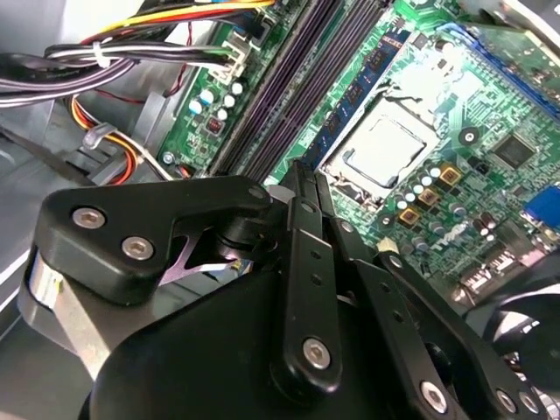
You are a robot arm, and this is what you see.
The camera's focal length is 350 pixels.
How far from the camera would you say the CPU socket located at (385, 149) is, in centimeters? Roughly 21.1 cm.
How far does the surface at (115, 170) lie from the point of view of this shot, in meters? 0.197 m or so.
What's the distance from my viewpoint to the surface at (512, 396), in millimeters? It's 82 mm away.
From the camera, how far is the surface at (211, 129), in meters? The depth is 0.211 m.
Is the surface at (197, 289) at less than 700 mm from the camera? Yes.
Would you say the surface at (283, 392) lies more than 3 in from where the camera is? No.
